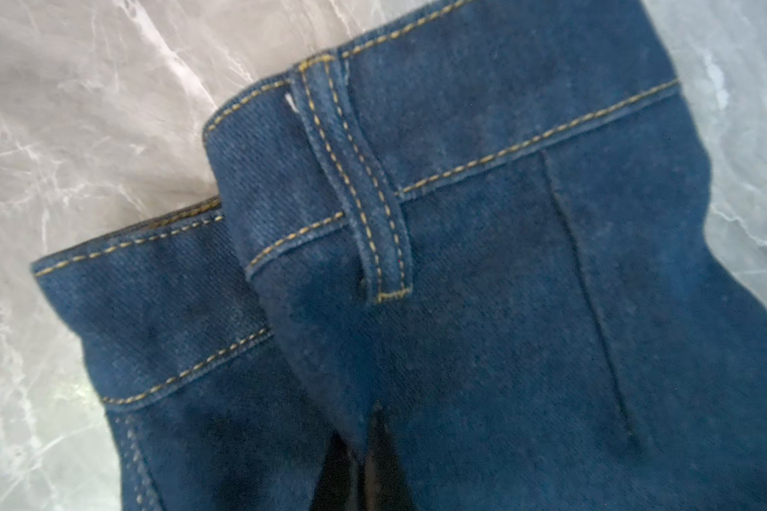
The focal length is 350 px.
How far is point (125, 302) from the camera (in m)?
0.092
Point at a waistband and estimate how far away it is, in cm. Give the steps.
Location: (522, 62)
Endpoints: (231, 236), (656, 34)
Size in pixels = sqrt((656 - 231)^2 + (236 - 34)^2) = 471 px
Physical size ≈ 12.6 cm
Depth = focal length * physical size / size in pixels = 350 * 12.6 / 471 = 9.4 cm
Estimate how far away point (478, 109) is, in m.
0.091
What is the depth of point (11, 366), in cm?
10.9
